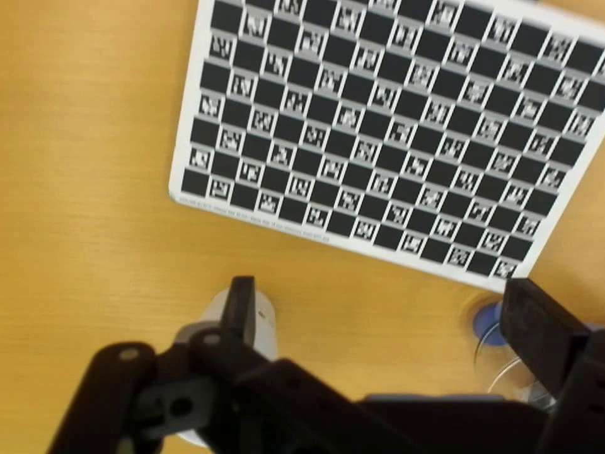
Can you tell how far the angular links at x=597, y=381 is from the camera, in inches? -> 3.7
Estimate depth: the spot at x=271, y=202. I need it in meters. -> 0.367
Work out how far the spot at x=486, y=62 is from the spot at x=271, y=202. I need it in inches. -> 7.2
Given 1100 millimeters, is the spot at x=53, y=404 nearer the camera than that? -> yes
